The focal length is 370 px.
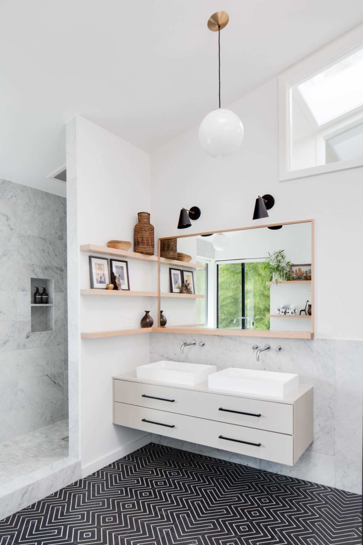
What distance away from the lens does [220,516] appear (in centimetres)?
233

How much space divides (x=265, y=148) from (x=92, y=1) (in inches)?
64.9

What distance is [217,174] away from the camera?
131 inches

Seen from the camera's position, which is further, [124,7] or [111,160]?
[111,160]

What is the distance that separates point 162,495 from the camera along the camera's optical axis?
2.56 meters

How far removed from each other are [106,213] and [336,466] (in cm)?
263

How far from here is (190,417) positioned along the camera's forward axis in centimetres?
275

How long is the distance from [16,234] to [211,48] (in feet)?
7.81

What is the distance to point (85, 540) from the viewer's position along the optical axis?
2072mm

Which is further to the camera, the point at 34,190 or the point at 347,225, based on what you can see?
the point at 34,190

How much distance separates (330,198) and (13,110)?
241 centimetres

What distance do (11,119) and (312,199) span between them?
2.35m

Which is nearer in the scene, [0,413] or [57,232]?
[0,413]

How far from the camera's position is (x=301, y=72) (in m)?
2.89

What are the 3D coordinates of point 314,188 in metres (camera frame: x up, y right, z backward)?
(0.64, 1.02, -2.85)

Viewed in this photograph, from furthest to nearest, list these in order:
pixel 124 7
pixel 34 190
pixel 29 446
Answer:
pixel 34 190 → pixel 29 446 → pixel 124 7

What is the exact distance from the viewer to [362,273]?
263 cm

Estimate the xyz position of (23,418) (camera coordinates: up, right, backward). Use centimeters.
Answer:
(-139, -150, -354)

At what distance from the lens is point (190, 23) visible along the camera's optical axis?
7.66 feet

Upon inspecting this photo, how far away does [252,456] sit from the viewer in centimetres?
259

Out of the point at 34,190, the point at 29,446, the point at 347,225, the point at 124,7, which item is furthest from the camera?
the point at 34,190

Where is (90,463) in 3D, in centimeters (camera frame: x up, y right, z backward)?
(-148, -70, -288)

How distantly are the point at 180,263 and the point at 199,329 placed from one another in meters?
0.66
